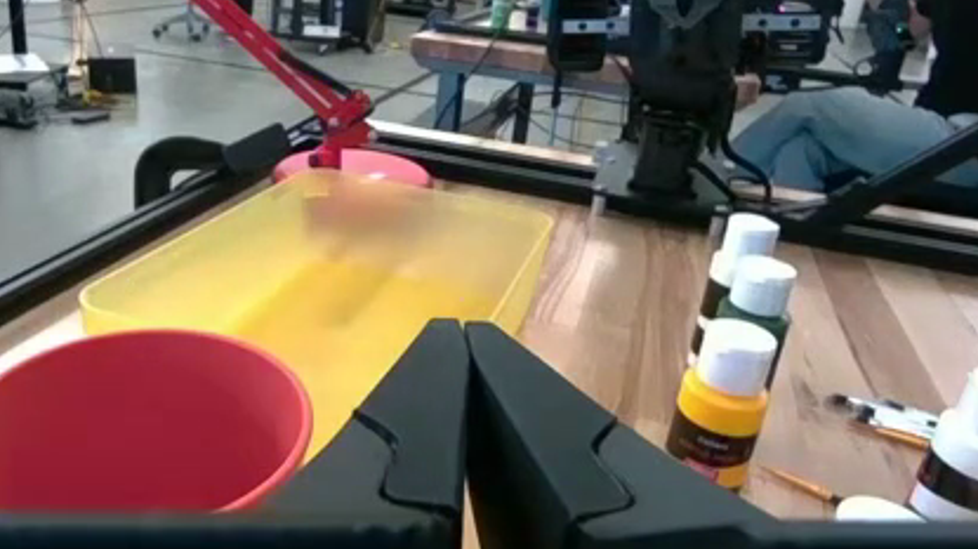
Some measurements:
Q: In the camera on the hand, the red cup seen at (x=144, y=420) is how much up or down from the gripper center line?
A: down by 76 mm
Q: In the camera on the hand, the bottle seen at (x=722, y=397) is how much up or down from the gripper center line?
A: down by 109 mm
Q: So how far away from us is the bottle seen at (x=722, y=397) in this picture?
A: about 306 mm
